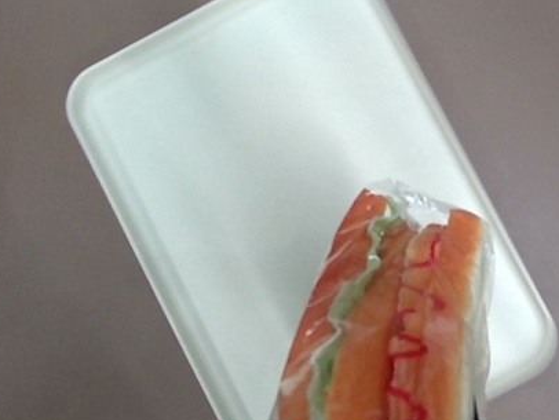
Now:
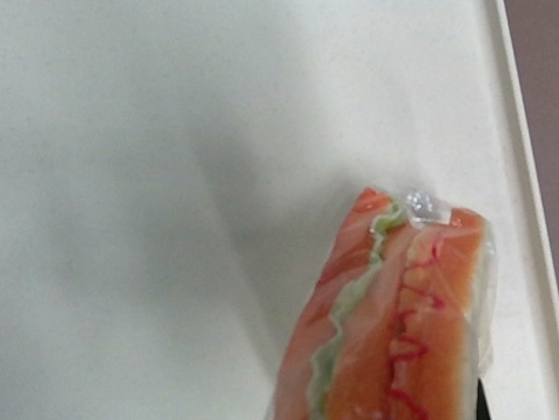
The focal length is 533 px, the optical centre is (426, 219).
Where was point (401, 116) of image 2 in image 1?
[370, 114]
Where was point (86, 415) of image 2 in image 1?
[264, 301]
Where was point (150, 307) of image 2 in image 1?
[278, 243]
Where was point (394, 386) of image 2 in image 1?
moved
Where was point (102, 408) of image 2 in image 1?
[270, 296]
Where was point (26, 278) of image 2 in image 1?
[221, 244]
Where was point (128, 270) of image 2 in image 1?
[263, 228]
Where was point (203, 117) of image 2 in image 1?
[276, 146]
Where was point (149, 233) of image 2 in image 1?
[268, 208]
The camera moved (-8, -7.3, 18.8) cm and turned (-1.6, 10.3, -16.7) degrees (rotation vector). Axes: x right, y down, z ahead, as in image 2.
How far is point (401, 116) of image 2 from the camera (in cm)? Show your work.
Match in image 1: (370, 114)
Lens distortion: small
Corrected for the turn = (370, 114) rotated by (1.6, -10.3, 16.7) degrees = (308, 69)
Shift in x = 308 - 401 = -93 px
Pixels from centre = 308 - 426 = -118 px
Depth = (focal length · move right - pixels from centre · move ahead) / shift = (533 · (-8) - (-118) · 18.8) / (-93) = (-4264 - (-2218.4)) / (-93) = -2045.6 / (-93) = 22.0 cm
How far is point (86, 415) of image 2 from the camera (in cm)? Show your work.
Match in image 1: (264, 301)
Lens distortion: small
Corrected for the turn = (264, 301) rotated by (1.6, -10.3, 16.7) degrees = (138, 224)
Shift in y = 224 - 415 = -191 px
Pixels from centre = 224 - 219 = 5 px
Depth = (focal length · move down - pixels from centre · move ahead) / shift = (533 · (-7.3) - 5 · 18.8) / (-191) = (-3890.9 - 94) / (-191) = -3984.9 / (-191) = 20.9 cm
